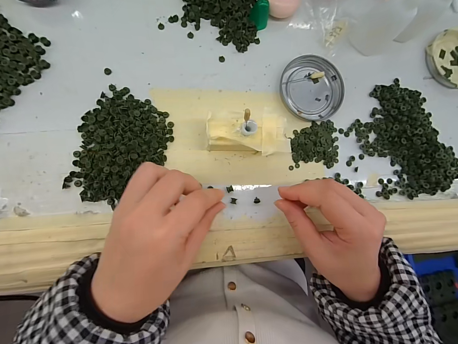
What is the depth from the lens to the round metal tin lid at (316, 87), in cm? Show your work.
Edges: (312, 54), (312, 121)
Real span parallel to the image plane ≈ 8.2 cm
Span in the image = 121 − 54 = 67 px
Focal length ≈ 230 px
Depth = focal length × real span / span in the image = 230 × 8.2 / 67 = 28.1 cm
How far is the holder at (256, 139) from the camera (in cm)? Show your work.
Edges: (208, 143), (289, 139)
Real span parallel to the image plane ≈ 8.8 cm
Span in the image = √((289 − 208)² + (143 − 139)²) = 81 px
Depth = focal length × real span / span in the image = 230 × 8.8 / 81 = 25.0 cm
